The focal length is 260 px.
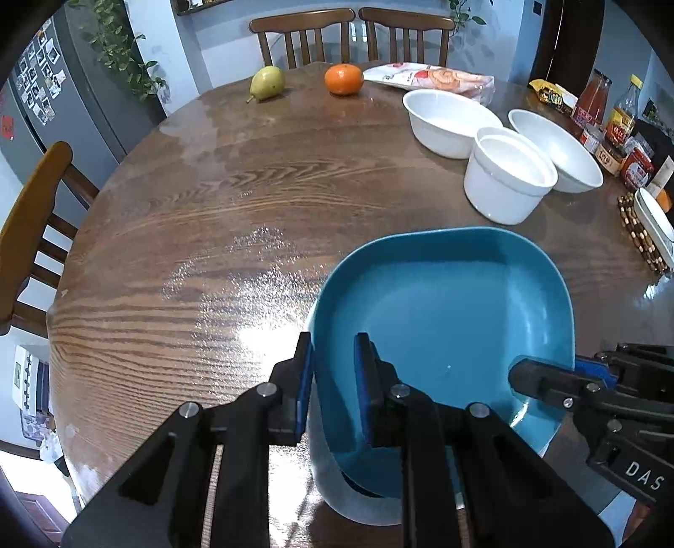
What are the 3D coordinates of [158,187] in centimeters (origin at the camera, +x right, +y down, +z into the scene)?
(-23.1, -11.2, 25.8)

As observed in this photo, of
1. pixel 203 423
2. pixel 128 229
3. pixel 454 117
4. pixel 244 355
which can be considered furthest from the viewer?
pixel 454 117

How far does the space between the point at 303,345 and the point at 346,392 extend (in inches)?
1.37

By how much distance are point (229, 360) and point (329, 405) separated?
83mm

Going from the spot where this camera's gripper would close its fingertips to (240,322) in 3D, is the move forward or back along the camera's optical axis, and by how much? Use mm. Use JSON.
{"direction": "forward", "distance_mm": 39}

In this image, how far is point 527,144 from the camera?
171mm

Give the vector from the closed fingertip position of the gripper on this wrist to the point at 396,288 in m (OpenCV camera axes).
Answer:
(0.031, -0.028, 0.002)

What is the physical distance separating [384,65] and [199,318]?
58.1cm

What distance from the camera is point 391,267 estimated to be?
0.433ft

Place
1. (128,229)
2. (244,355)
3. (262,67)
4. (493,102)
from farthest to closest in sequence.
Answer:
(262,67), (493,102), (128,229), (244,355)

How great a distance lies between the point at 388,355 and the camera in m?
0.124

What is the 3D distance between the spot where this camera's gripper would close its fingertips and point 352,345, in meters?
0.008

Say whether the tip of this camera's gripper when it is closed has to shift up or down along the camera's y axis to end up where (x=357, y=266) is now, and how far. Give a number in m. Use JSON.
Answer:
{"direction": "up", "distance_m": 0.039}

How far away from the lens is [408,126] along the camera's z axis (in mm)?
281

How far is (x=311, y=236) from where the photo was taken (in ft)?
0.661

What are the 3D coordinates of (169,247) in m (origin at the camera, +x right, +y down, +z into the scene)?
(-0.161, -0.027, 0.207)

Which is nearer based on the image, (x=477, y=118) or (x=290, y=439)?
(x=290, y=439)

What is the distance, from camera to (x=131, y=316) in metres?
0.174

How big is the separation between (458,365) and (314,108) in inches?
14.26

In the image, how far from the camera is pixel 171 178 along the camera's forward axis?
263 mm

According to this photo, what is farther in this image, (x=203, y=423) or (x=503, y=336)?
(x=503, y=336)

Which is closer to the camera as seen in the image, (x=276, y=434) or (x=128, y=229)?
(x=276, y=434)

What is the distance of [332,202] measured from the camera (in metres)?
0.218

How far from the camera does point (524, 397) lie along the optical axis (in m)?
0.101

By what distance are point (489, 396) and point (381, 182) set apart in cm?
19.6

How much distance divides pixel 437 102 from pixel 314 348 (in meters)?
0.312

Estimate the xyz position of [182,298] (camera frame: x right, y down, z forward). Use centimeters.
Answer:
(-12.5, 1.9, 18.0)
